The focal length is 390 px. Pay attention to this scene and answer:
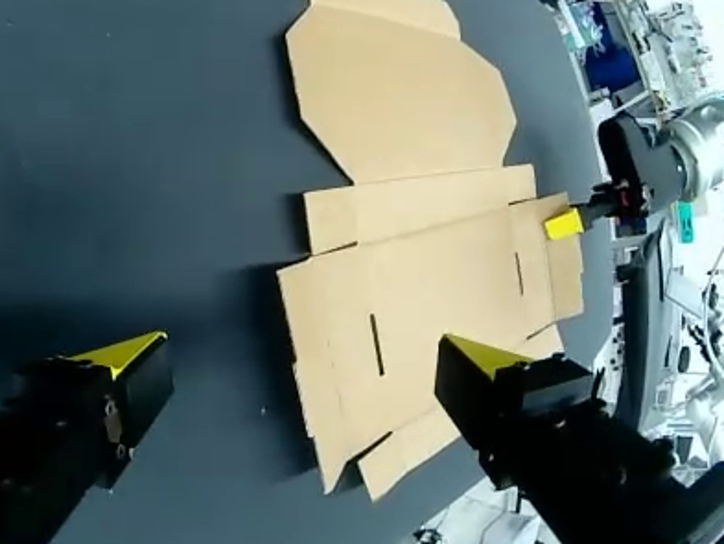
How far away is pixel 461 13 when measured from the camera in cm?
36.3

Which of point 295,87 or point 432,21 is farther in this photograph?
point 432,21

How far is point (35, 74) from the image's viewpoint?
0.12 metres

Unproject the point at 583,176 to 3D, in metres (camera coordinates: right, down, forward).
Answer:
(0.382, -0.142, 0.573)

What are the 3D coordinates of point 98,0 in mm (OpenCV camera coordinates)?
(-143, -145, 138)

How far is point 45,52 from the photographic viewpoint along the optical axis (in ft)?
0.41

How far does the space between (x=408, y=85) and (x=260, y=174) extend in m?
0.16

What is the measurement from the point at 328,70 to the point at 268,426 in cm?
22.8

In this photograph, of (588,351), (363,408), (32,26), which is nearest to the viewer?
(32,26)

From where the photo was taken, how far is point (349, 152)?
243 millimetres

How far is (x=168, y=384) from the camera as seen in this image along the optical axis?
10.0cm

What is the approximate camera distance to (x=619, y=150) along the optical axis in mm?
345

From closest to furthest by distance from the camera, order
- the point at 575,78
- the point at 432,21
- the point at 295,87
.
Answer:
the point at 295,87 < the point at 432,21 < the point at 575,78

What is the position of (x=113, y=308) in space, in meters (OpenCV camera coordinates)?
(-0.115, 0.022, 0.156)

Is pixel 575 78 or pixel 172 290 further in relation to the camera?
pixel 575 78

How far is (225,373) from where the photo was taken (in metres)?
0.19

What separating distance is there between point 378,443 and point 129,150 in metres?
0.24

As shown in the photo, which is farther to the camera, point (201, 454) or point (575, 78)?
point (575, 78)

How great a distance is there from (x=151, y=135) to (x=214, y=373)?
12.8 centimetres

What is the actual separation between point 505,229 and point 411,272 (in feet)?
0.46

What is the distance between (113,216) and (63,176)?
0.106 feet

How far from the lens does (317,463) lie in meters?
0.23

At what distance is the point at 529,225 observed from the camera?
0.38m
